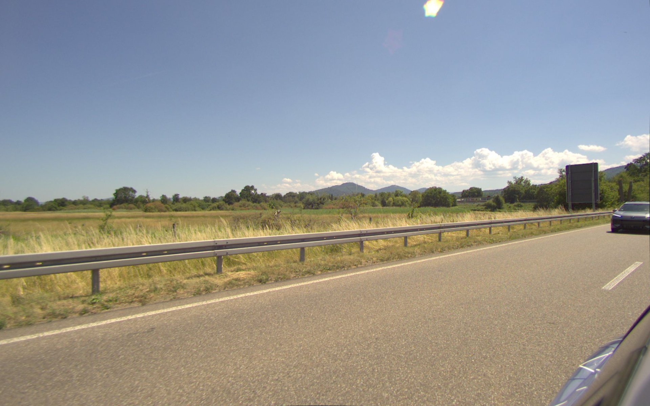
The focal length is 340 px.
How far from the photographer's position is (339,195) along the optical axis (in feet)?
82.9

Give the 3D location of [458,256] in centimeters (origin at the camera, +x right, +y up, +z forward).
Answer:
(367, -147, 895)

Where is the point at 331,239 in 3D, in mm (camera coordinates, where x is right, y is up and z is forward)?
(271, -950, 8173)

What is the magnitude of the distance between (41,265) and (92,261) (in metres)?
0.60

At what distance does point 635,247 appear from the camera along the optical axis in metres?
10.6

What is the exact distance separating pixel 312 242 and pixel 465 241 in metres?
6.29

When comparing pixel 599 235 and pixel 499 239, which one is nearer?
pixel 499 239

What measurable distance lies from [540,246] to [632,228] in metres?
12.0

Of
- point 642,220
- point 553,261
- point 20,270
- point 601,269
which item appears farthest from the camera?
point 642,220

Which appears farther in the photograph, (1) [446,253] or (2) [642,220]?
(2) [642,220]

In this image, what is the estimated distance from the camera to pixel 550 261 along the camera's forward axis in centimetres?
826

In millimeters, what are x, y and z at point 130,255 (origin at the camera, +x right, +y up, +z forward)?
(-3081, -880, 5441)

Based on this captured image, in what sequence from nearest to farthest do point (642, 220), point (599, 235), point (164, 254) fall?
point (164, 254) < point (599, 235) < point (642, 220)

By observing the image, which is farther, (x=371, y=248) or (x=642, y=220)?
(x=642, y=220)

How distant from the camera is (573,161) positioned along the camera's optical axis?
106 feet

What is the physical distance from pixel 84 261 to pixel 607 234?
19118 millimetres

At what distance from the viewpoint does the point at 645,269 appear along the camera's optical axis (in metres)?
7.24

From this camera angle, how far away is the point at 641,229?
57.5ft

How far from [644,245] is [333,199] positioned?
17028 mm

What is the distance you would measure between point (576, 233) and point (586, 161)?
850 inches

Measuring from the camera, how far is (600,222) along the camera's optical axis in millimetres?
22517

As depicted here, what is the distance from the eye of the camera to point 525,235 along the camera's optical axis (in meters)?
14.2

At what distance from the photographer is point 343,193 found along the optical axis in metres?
25.4
